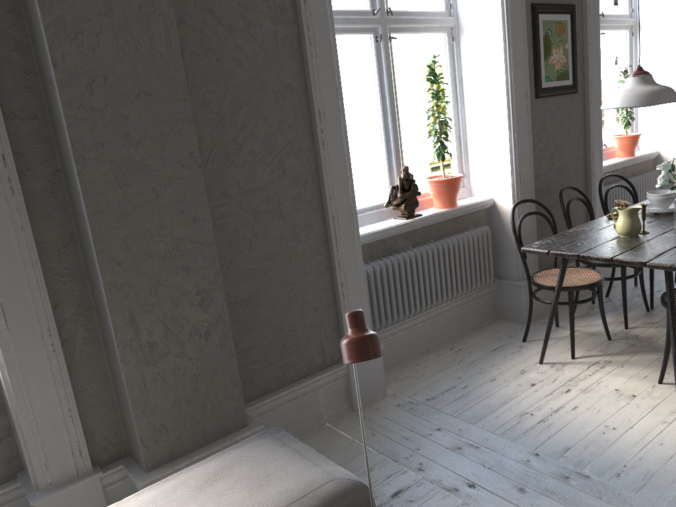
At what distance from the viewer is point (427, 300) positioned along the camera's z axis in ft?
12.2

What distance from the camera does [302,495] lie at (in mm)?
1812

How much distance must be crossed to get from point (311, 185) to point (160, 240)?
897mm

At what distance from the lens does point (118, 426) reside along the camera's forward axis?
96.5 inches

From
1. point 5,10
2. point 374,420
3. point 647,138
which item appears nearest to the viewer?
point 5,10

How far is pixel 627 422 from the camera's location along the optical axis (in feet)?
9.22

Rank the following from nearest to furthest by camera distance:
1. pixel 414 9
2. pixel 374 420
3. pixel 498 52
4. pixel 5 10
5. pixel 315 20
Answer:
pixel 5 10, pixel 315 20, pixel 374 420, pixel 498 52, pixel 414 9

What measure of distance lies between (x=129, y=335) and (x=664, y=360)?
2646 millimetres

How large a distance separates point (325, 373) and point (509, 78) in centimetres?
223

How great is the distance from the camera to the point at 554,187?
4292 millimetres

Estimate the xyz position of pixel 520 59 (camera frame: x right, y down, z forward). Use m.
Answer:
(1.03, -1.27, 3.83)

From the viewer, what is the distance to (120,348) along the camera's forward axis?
2225mm

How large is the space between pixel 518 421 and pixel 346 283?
1.12 metres

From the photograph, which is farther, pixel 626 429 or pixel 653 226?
pixel 653 226

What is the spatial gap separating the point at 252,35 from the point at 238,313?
4.19 feet

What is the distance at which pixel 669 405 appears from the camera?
2913 mm

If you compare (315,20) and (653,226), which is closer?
(315,20)

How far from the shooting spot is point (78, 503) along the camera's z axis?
7.64 feet

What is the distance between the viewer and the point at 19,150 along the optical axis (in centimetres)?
212

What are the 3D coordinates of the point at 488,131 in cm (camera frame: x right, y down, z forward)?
(86, -83, 401)

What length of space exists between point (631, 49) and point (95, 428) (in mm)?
5492

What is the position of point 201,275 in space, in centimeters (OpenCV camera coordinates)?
(-67, 9, 240)

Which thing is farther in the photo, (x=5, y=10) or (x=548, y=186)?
(x=548, y=186)
